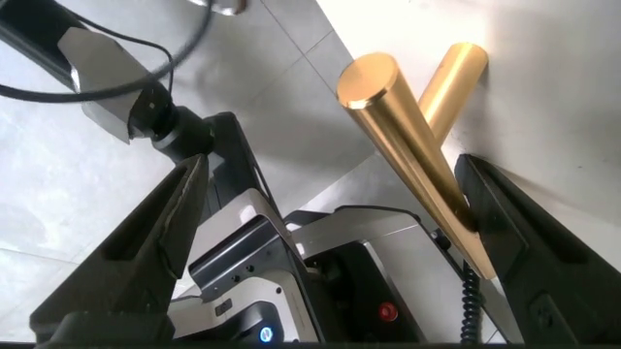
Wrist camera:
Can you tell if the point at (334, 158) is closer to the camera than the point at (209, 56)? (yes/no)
no
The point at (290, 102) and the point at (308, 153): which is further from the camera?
the point at (308, 153)
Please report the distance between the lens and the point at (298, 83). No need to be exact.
672 mm
